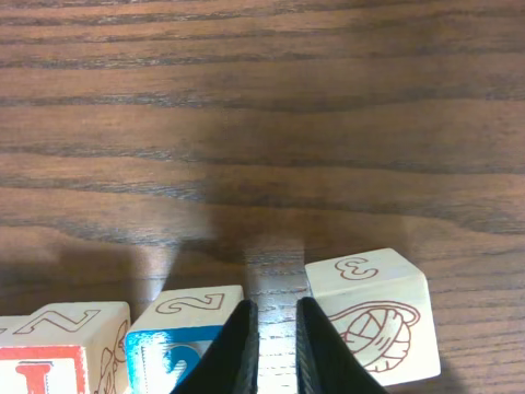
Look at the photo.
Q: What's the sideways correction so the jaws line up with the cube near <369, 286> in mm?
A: 26 millimetres to the right.
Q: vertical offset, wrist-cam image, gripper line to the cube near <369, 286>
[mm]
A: 11 millimetres up.
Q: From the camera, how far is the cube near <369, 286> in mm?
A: 93 millimetres.
